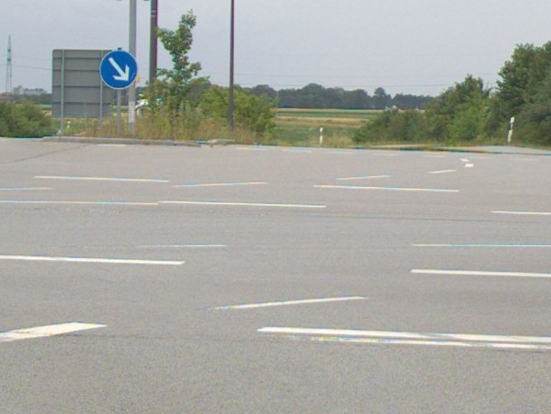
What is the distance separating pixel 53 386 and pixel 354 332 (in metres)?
2.74

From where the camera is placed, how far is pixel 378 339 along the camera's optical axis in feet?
46.1

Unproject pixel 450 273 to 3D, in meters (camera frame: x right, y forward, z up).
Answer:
(1.15, 17.86, -0.43)

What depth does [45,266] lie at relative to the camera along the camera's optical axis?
693 inches

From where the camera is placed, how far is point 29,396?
11.6 meters

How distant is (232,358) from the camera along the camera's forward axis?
13.0 meters

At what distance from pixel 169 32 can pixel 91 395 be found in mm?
30118

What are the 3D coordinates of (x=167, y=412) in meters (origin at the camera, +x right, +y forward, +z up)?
(-0.44, 11.18, -0.83)

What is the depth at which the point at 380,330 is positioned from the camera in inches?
572

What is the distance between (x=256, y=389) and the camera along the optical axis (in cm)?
1203

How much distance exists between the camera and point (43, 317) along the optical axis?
47.5 ft

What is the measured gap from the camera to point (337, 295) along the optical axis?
1628 centimetres

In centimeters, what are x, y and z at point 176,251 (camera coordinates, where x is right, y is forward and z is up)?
(-69, 1905, -31)

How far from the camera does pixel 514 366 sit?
13056 mm
